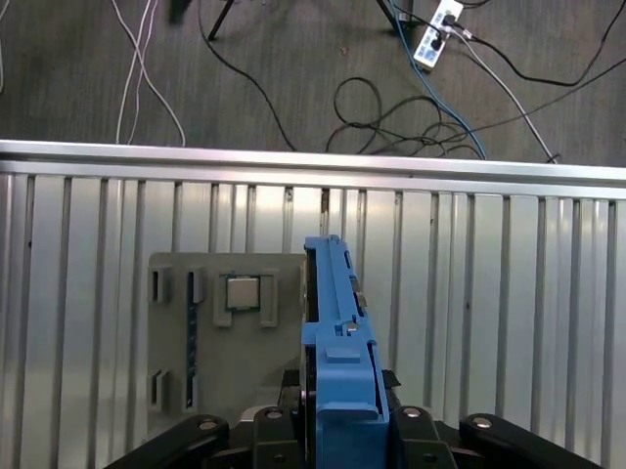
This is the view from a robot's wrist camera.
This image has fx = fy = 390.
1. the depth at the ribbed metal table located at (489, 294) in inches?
16.7 in
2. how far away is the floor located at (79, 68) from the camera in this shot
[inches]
50.1 in
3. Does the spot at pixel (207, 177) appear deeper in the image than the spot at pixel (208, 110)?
no
